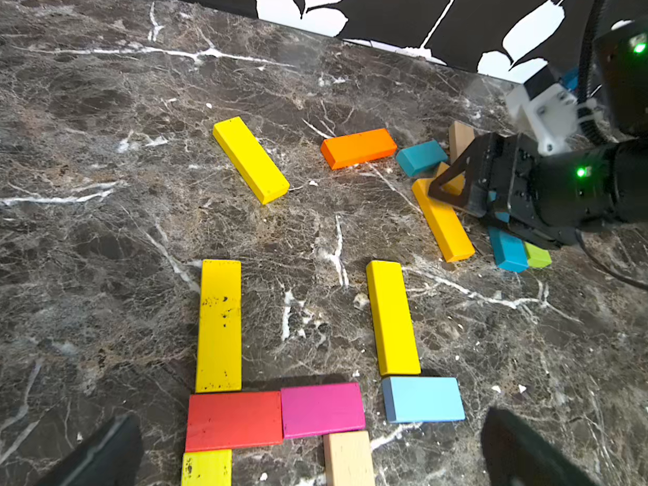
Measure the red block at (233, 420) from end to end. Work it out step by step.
True size: about 5.9 cm
Endpoints: (187, 423), (281, 417)
Size in pixels = sqrt((281 - 187)^2 + (423 - 417)^2) = 94 px
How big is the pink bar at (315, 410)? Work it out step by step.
True size: about 5.9 cm
Endpoints: (282, 414), (363, 405)
Size in pixels = sqrt((363 - 282)^2 + (414 - 405)^2) = 81 px
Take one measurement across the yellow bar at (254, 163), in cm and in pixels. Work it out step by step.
True size: about 9.3 cm
Endpoints: (223, 121), (278, 197)
Size in pixels = sqrt((278 - 223)^2 + (197 - 121)^2) = 94 px
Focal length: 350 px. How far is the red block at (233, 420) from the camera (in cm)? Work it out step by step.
Distance = focal length * true size / size in pixels = 350 * 5.9 / 94 = 22.0 cm
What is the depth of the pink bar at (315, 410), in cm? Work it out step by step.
Distance = focal length * true size / size in pixels = 350 * 5.9 / 81 = 25.5 cm
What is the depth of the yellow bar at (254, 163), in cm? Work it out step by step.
Distance = focal length * true size / size in pixels = 350 * 9.3 / 94 = 34.6 cm
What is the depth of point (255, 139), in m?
0.350
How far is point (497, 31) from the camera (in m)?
0.578
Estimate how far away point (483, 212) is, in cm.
30.9
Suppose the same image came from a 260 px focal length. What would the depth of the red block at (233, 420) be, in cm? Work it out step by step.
Distance = focal length * true size / size in pixels = 260 * 5.9 / 94 = 16.3 cm
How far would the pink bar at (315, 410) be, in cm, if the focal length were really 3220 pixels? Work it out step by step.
Distance = focal length * true size / size in pixels = 3220 * 5.9 / 81 = 234.5 cm
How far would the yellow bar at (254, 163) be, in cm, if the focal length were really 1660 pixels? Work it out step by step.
Distance = focal length * true size / size in pixels = 1660 * 9.3 / 94 = 164.2 cm
